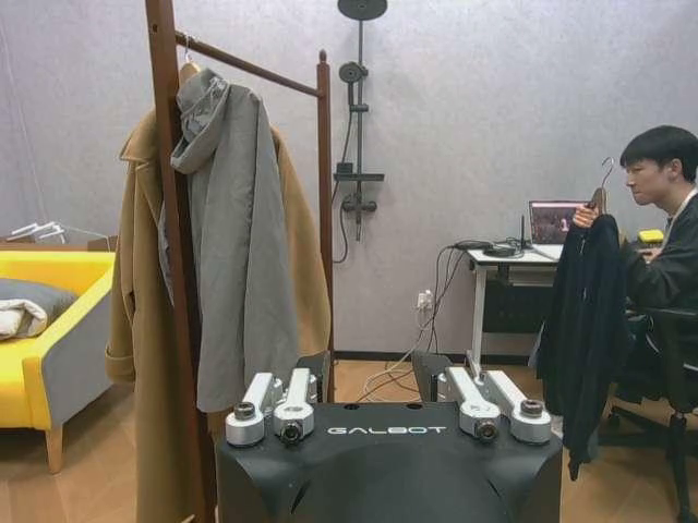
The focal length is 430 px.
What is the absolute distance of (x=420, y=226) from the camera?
2501 mm

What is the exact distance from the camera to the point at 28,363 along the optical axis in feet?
4.996

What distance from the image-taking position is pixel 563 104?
2.312m

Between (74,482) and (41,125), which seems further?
(41,125)

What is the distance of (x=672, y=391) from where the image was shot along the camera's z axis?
54.43 inches

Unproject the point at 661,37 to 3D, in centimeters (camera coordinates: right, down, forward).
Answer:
(160.2, -118.9, 221.2)

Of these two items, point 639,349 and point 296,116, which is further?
point 296,116

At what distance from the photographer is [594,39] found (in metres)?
2.237

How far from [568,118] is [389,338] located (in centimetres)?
160.3

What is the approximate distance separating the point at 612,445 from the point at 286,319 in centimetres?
163.6

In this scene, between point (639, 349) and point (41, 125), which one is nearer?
point (639, 349)

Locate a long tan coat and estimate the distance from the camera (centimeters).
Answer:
[300, 263], 95.1 centimeters

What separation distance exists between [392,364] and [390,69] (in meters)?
1.704

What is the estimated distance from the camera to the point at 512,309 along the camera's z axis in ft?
7.718

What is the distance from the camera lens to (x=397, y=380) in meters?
2.425

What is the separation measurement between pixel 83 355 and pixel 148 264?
0.997 metres

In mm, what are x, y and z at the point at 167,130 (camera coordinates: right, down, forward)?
(-386, -286, 894)

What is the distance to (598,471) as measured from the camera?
66.80 inches
